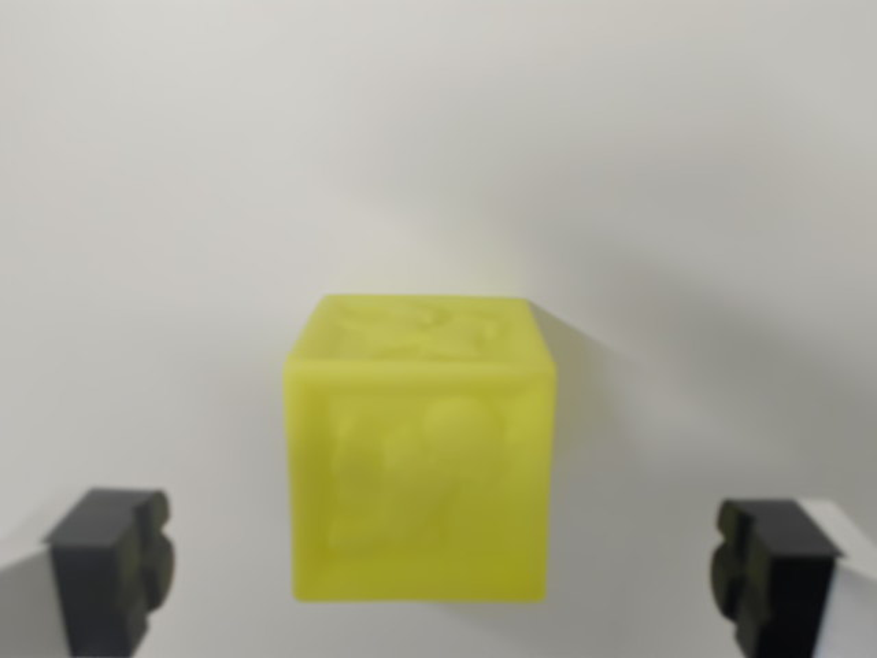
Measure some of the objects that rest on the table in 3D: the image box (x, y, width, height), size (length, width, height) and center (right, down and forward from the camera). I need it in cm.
- yellow cube: [284, 296, 272, 304]; [5.8, 5.3, 4.9]; [-0.4, 2.5, 16.7] cm

